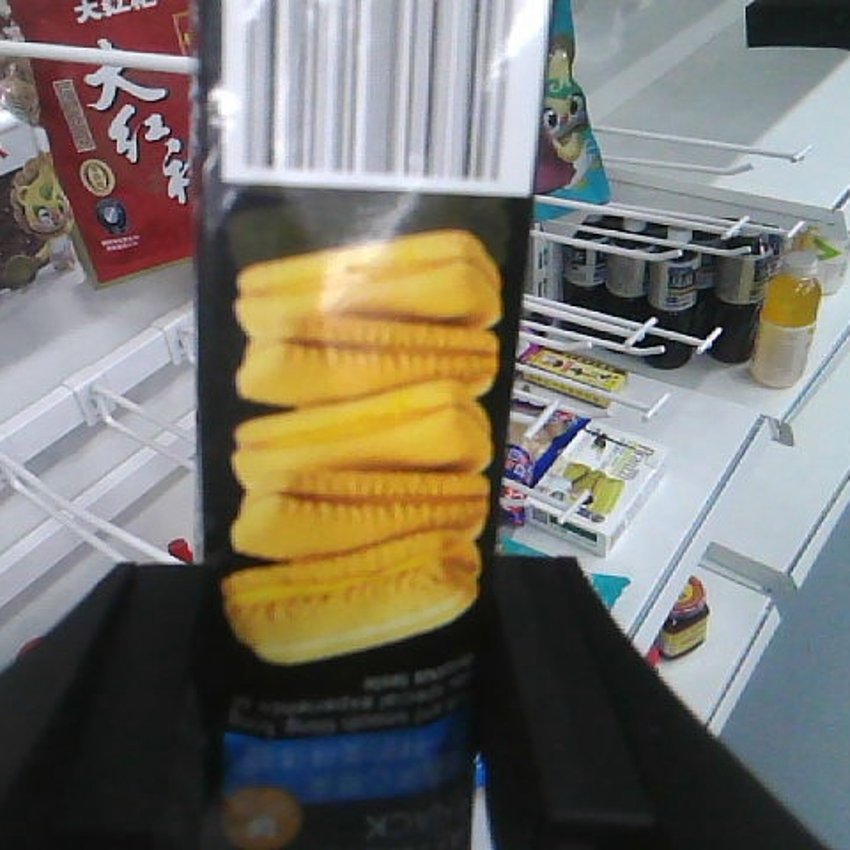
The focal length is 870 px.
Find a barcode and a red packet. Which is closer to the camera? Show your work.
Barcode: pixel (411, 96), depth ≈ 8.3 cm
Red packet: pixel (115, 123), depth ≈ 56.2 cm
Compare the depths: 8.3 < 56.2
Closer: barcode
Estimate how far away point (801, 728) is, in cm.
121.8
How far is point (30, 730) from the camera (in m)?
0.07
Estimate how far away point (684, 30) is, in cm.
126.9
